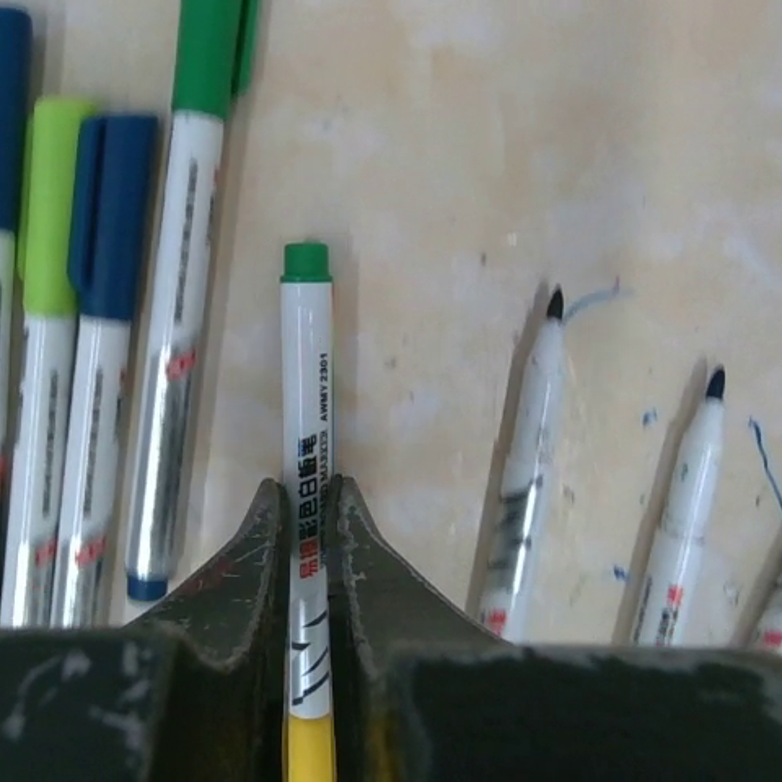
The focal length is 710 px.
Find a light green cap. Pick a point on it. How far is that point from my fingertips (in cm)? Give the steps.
Where the fingertips would meet: at (315, 493), depth ≈ 14.9 cm
Light green cap: at (57, 114), depth ≈ 13.2 cm
Ahead = object depth - fingertip depth = 13.2 - 14.9 = -1.7 cm
Right of the fingertips ≈ -4.8 cm
Down from the fingertips ≈ -7.3 cm
Distance = √(ahead² + right² + down²) = √((-1.7)² + (-4.8)² + (-7.3)²) = 8.9 cm
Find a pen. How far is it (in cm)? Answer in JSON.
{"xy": [173, 398], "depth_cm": 14.2}
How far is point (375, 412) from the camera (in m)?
0.151
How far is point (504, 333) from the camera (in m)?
0.148
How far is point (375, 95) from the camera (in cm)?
14.1
